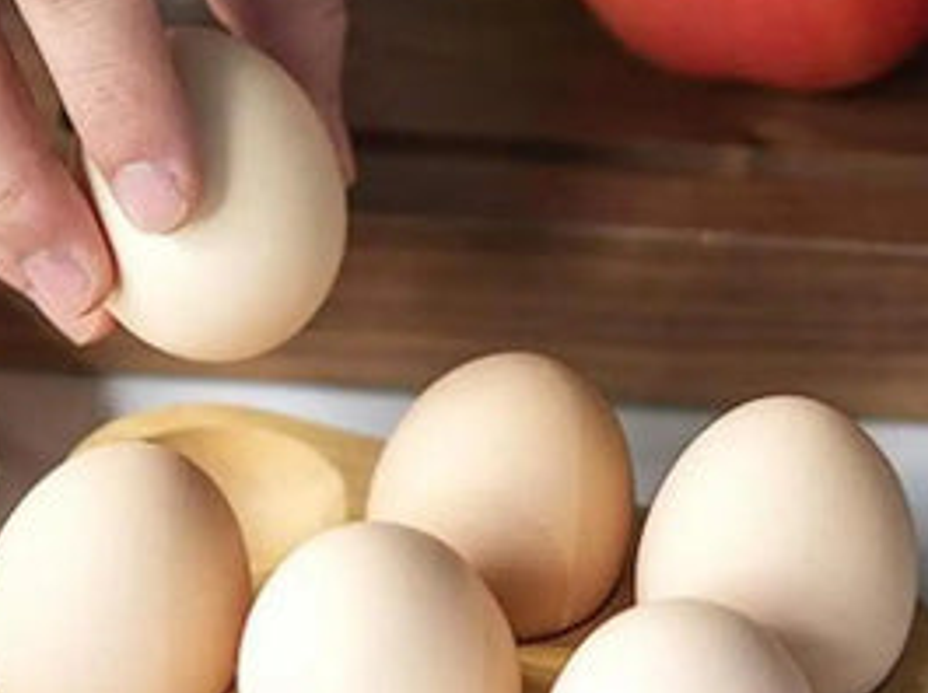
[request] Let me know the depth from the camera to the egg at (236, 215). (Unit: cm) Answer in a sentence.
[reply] The distance between the lens and the egg at (236, 215) is 69.3 cm.
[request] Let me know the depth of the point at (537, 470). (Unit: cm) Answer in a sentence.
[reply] The distance between the lens and the point at (537, 470) is 69.5 cm.
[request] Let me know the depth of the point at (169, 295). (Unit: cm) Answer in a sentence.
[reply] The distance between the lens and the point at (169, 295) is 69.8 cm.
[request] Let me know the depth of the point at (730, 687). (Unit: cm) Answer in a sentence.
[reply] The distance between the lens and the point at (730, 687) is 64.6 cm.
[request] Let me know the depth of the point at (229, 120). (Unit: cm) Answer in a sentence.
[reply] The distance between the lens and the point at (229, 120) is 69.6 cm.
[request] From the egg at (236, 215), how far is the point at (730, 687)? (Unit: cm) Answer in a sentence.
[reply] The Euclidean distance from the egg at (236, 215) to the point at (730, 687) measures 11.3 cm.
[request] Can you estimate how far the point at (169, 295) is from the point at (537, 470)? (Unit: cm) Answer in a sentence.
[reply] The estimated distance from the point at (169, 295) to the point at (537, 470) is 6.5 cm.
